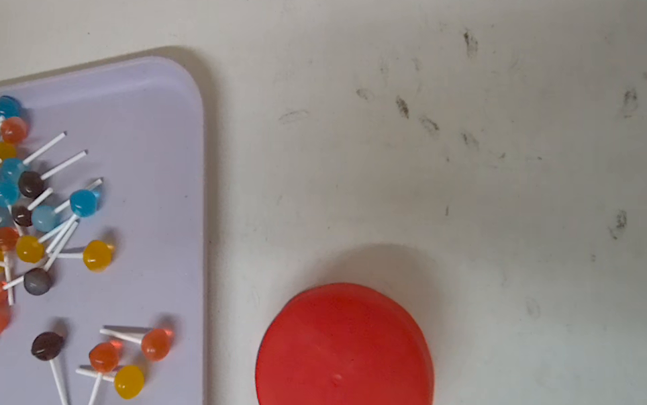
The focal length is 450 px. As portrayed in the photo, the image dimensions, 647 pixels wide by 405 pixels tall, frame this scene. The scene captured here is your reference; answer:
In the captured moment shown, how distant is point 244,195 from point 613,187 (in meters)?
0.15

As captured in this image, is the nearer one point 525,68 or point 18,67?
point 525,68

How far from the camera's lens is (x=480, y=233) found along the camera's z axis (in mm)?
211

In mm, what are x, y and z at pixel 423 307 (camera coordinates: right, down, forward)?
(40, 43, 206)

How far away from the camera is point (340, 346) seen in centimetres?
17.6

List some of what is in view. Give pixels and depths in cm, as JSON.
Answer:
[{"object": "lavender tray", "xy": [167, 131], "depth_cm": 23.4}, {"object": "red lid", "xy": [344, 378], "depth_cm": 17.4}, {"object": "counter", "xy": [528, 131], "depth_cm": 21.9}]

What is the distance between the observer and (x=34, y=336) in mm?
214

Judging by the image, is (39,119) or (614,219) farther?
(39,119)

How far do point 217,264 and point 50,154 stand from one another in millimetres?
121

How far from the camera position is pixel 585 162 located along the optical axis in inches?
8.44

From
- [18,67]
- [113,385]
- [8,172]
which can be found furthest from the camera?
[18,67]

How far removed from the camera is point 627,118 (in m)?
0.22

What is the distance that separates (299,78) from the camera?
0.23 metres

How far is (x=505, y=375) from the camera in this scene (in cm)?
19.8

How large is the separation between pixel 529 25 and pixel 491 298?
111 millimetres

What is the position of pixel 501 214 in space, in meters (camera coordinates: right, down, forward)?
(0.069, 0.006, 0.212)

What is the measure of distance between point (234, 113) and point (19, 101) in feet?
0.45

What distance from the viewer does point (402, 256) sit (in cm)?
21.1
